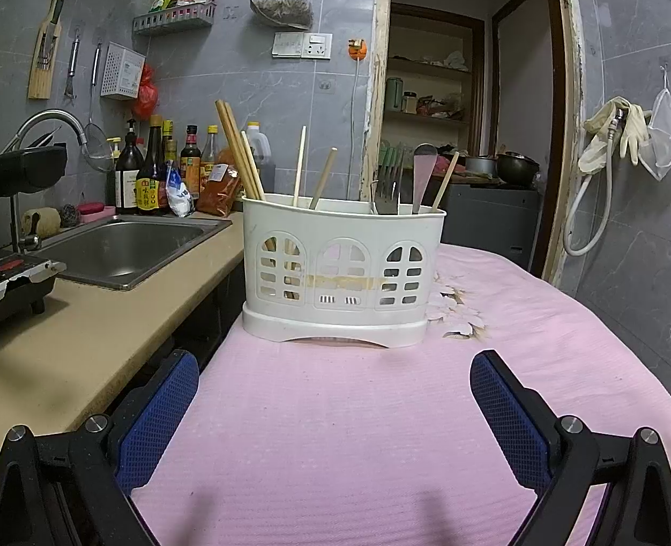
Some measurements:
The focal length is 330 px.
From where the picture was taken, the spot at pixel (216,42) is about 78.9 centimeters away.
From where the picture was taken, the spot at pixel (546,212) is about 104.0 centimeters away.
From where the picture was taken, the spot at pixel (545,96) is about 117.6 centimeters away.
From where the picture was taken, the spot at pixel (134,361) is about 24.0 centimeters away.
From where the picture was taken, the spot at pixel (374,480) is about 15.7 centimeters away.
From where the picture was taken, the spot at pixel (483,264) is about 59.9 centimeters away.
